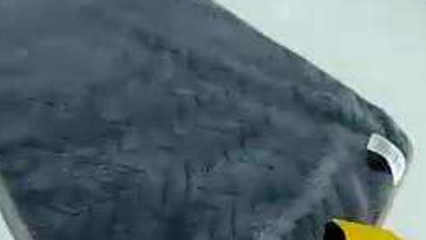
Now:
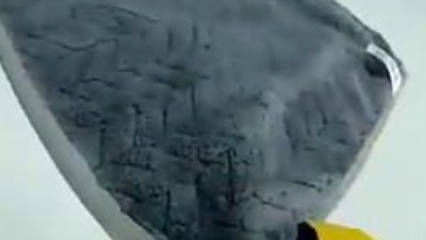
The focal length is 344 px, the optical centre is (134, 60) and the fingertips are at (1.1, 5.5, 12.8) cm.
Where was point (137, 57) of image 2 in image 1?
[134, 215]
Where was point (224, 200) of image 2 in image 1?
out of view
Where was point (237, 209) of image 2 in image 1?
out of view
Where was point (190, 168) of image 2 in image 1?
out of view
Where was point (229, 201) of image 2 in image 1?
out of view
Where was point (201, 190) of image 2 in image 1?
out of view
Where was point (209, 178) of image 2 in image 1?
out of view
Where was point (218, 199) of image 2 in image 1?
out of view
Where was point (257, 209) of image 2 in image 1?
out of view
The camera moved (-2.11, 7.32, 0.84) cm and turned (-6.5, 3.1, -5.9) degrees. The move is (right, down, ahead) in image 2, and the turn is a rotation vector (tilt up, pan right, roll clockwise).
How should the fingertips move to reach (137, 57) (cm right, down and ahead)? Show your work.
In image 1: (134, 215)
Lens distortion: too large to triangulate
Depth by eye ~ 19.4 cm
Right of the camera = (x - centre x) * depth / focal length = (137 - 134) * 19.4 / 344 = 0.2 cm
Down from the camera = (y - centre y) * depth / focal length = (57 - 60) * 19.4 / 344 = -0.2 cm
Offset = (right, down, depth) - fingertips = (0.2, -0.2, 19.4) - (1.1, 5.5, 12.8) = (-0.9, -5.7, 6.6) cm
Would closing now pinch that exact spot? no
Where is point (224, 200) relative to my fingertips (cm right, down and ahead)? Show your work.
In image 1: out of view, so can't triangulate
Depth by eye ~ 13.7 cm
Right of the camera ~ 3.9 cm
Down from the camera ~ 6.0 cm
Offset = (right, down, depth) - fingertips = (3.9, 6.0, 13.7) - (1.1, 5.5, 12.8) = (2.8, 0.5, 0.9) cm
Would closing now pinch that exact spot? maybe
